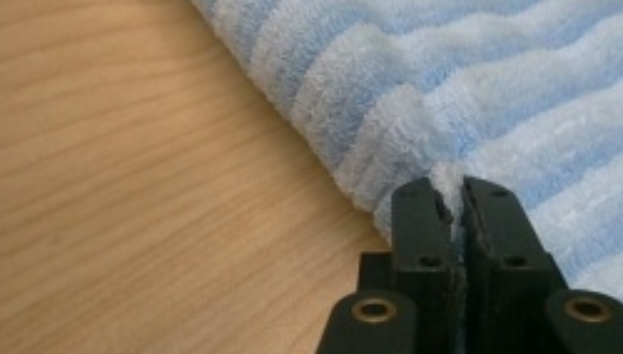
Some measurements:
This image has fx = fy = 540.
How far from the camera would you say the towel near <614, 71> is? 0.142 meters
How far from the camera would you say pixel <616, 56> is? 0.148 meters
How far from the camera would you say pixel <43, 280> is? 0.122 meters
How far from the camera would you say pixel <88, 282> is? 0.121 meters
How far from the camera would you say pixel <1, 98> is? 0.151 meters
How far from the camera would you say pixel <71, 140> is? 0.143 meters
